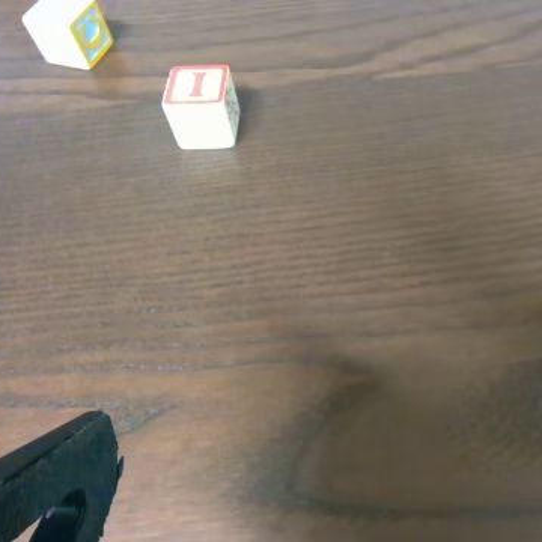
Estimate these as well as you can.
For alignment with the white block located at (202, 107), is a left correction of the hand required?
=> Yes.
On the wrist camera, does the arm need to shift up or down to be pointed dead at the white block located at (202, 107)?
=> Up.
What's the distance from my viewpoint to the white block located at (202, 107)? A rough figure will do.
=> 24cm.
